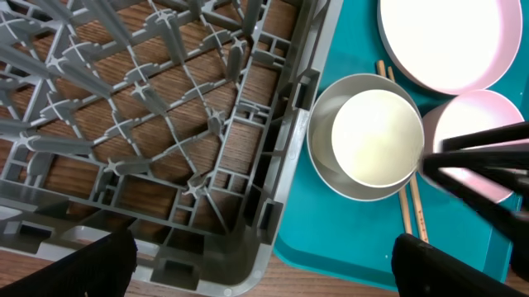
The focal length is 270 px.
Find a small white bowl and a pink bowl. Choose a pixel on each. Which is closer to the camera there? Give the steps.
Small white bowl: pixel (318, 135), depth ≈ 22.7 cm
Pink bowl: pixel (471, 124), depth ≈ 27.3 cm
Comparison: 22.7 < 27.3
Answer: small white bowl
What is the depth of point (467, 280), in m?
0.063
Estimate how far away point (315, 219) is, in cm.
28.8
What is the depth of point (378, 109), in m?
0.208
